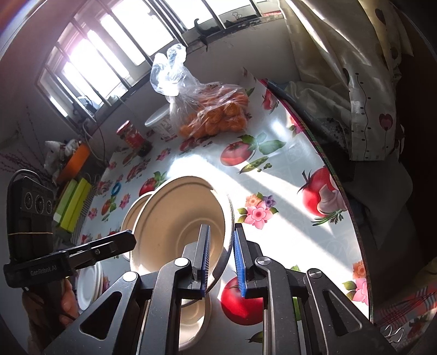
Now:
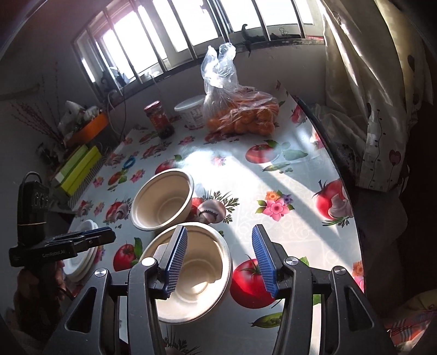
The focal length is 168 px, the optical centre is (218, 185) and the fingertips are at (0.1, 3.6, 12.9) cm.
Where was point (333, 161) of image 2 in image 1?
[316, 145]
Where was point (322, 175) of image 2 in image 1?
[305, 165]
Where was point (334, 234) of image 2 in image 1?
[327, 234]
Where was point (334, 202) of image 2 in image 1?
[322, 195]
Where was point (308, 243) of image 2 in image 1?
[298, 250]
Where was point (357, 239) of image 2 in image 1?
[354, 235]
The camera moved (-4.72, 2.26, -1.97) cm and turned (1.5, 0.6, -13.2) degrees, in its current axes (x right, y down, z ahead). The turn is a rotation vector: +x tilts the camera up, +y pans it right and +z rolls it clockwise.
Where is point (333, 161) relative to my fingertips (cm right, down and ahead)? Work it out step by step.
In image 1: (316, 145)
Lens distortion: too large to triangulate
Depth by eye ≈ 23.8 cm
Right of the camera ≈ 19.9 cm
Down from the camera ≈ -4.1 cm
From the fingertips = (right, down, depth) − fingertips = (19.9, -4.1, 23.8) − (0.1, 3.6, 12.9) = (19.8, -7.7, 10.9) cm
Would closing now pinch that exact spot? no
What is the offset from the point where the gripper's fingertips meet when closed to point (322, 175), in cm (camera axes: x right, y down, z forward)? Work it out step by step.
In image 1: (305, 165)
Lens distortion: too large to triangulate
Depth by eye ≈ 24.6 cm
Right of the camera ≈ 17.7 cm
Down from the camera ≈ -1.7 cm
From the fingertips = (right, down, depth) − fingertips = (17.7, -1.7, 24.6) − (0.1, 3.6, 12.9) = (17.6, -5.3, 11.7) cm
Would closing now pinch that exact spot? no
